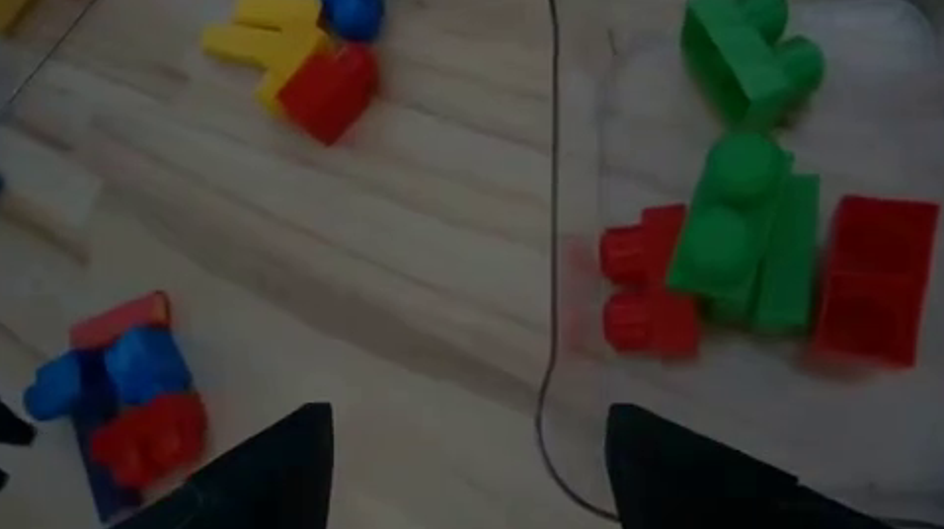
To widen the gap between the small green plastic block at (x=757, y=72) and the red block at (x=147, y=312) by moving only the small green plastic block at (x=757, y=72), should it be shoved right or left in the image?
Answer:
right
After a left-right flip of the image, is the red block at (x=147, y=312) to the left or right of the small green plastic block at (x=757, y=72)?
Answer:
right
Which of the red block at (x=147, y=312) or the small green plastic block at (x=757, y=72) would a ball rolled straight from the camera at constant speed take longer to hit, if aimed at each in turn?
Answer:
the red block
